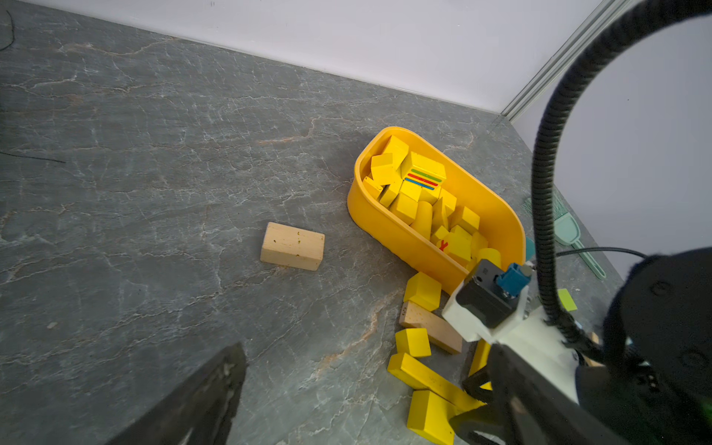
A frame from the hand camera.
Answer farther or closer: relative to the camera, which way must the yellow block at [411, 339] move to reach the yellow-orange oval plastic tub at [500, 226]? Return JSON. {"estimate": "farther"}
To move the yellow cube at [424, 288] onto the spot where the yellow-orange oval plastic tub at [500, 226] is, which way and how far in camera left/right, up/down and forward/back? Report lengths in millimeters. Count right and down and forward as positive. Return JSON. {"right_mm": 139, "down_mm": -64, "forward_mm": 91}
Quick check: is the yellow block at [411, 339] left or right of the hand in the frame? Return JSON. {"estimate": "right"}
